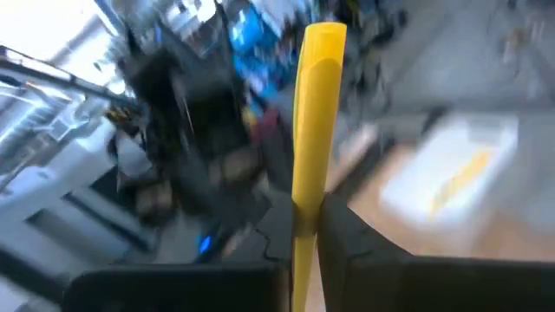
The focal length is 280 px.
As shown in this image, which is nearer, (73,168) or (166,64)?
(166,64)

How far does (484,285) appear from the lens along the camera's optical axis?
3.5 centimetres

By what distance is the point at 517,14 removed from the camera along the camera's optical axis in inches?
90.12

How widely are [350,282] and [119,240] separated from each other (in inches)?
217.35

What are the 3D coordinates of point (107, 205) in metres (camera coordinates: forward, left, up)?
(4.656, 2.787, -0.800)

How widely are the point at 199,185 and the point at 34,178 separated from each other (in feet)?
17.156

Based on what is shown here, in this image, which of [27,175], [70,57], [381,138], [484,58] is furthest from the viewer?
[27,175]

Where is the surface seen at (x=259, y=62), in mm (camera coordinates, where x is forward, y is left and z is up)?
(4686, 257, 1587)

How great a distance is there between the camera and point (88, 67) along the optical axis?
11.728 ft

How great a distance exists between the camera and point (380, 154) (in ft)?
2.335

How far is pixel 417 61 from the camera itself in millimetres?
3007

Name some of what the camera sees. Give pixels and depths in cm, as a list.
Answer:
- yellow marker (314, 113): 8.0 cm

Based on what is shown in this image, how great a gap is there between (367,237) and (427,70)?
3.140 m

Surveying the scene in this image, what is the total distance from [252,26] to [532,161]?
4769 millimetres

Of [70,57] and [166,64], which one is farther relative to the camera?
[70,57]

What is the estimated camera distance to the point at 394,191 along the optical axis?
50.5cm

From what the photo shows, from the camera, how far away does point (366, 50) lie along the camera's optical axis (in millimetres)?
4073

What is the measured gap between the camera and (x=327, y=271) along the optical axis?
78mm
